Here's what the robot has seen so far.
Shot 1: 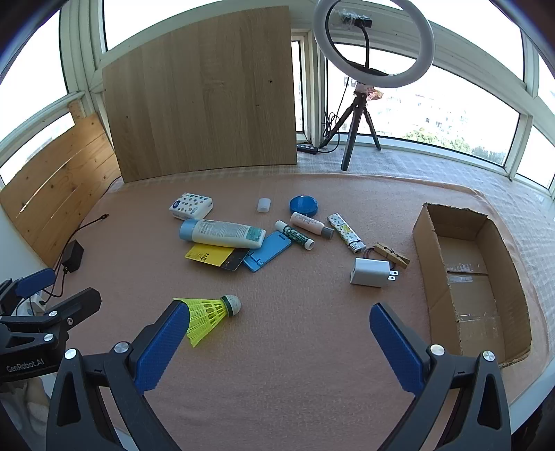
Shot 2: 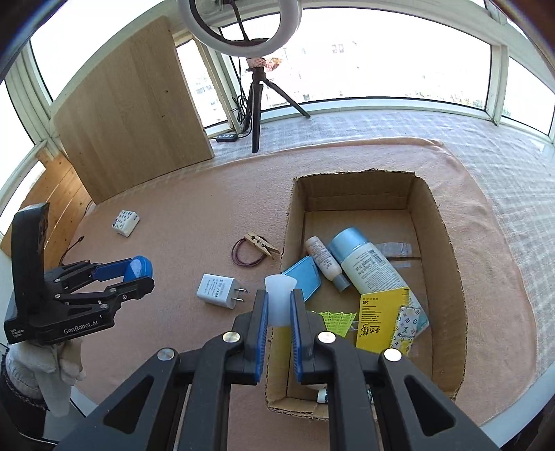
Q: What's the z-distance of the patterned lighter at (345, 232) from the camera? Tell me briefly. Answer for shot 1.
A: About 12.7 inches from the camera.
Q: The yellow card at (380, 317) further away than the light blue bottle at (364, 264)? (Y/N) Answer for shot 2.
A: N.
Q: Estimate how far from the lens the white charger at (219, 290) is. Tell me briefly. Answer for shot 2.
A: Looks like 9.8 inches.
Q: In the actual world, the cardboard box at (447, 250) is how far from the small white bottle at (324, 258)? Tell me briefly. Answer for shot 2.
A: 5.4 inches or so.
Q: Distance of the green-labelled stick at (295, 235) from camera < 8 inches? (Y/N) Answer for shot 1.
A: N.
